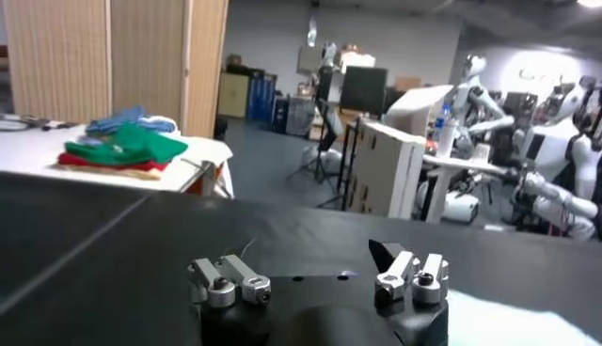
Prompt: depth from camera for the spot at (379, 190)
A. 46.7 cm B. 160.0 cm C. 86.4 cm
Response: B

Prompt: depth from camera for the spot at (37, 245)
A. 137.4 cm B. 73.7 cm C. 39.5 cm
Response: C

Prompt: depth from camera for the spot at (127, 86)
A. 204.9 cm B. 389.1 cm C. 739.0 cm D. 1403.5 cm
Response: A

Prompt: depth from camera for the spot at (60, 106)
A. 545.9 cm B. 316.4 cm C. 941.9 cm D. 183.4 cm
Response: D

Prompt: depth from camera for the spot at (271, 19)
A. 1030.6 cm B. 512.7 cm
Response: B

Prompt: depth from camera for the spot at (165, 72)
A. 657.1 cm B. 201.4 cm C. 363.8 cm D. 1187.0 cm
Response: B

